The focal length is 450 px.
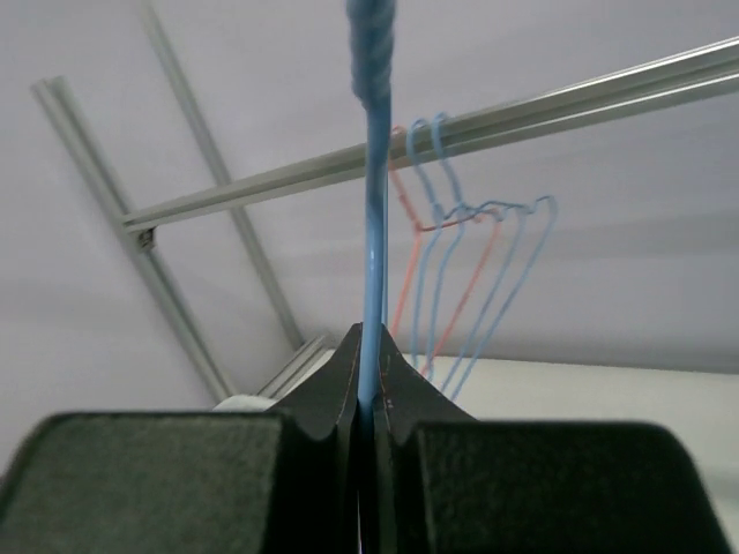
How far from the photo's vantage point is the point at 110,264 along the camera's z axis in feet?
2.799

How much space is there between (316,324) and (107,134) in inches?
24.83

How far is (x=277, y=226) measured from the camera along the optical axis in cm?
107.5

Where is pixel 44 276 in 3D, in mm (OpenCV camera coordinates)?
(-563, -11, 769)

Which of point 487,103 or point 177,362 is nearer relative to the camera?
point 487,103

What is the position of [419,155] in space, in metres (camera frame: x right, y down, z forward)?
(0.045, -0.118, 0.417)

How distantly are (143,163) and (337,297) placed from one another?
0.504 m

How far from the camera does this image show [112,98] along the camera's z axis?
0.849 m

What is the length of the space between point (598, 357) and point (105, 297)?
0.920 m

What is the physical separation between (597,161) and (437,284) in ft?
1.215

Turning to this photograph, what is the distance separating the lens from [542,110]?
351 mm

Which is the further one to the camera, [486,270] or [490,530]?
[486,270]

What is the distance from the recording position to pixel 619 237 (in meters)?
0.690

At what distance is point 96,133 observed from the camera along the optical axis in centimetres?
82.6

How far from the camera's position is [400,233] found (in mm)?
902

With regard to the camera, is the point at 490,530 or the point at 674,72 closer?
the point at 490,530

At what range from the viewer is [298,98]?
0.834 metres
